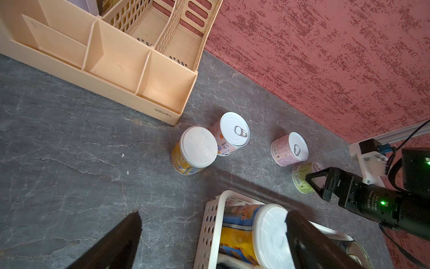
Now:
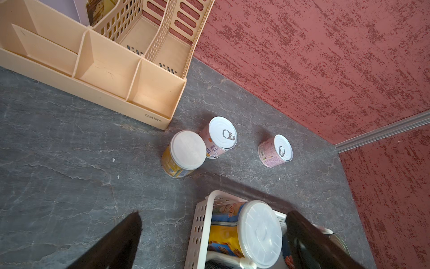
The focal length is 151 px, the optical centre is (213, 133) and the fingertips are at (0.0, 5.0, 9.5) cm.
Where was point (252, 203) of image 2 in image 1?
[268, 207]
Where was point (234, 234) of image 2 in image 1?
[248, 239]
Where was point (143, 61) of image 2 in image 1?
[153, 53]
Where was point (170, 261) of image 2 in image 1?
[179, 261]
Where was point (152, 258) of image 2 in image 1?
[160, 256]
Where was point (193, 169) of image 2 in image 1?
[204, 167]
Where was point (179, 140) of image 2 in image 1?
[189, 136]
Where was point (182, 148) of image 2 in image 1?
[192, 144]
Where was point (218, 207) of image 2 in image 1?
[229, 208]
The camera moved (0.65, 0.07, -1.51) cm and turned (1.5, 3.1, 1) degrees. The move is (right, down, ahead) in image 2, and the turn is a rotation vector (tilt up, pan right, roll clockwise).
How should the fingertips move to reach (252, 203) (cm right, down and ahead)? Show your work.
Same point in image 1: (268, 207)
Lens distortion: small
With the camera's turn undone = (268, 207) rotated by (-1.5, -3.1, -1) degrees = (261, 210)
Parallax in x = 261 - 252 = 9 px, too small to triangulate
Estimated depth ~ 19.2 cm
Right of the camera ~ 4.9 cm
Down from the camera ~ 8.3 cm
Offset = (right, down, depth) - fingertips = (4.9, 8.3, 19.2) - (0.0, 5.0, 9.5) = (4.9, 3.3, 9.7) cm
If I closed now, would that point be between the fingertips? no
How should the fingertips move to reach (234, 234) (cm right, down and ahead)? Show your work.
Same point in image 1: (248, 239)
Lens distortion: small
With the camera's turn undone = (248, 239) rotated by (-1.5, -3.1, -1) degrees = (242, 243)
Parallax in y = 243 - 234 = 9 px, too small to triangulate
Estimated depth ~ 18.1 cm
Right of the camera ~ 2.6 cm
Down from the camera ~ 11.3 cm
Offset = (right, down, depth) - fingertips = (2.6, 11.3, 18.1) - (0.0, 5.0, 9.5) = (2.6, 6.3, 8.6) cm
If I closed now, would that point be between the fingertips? no
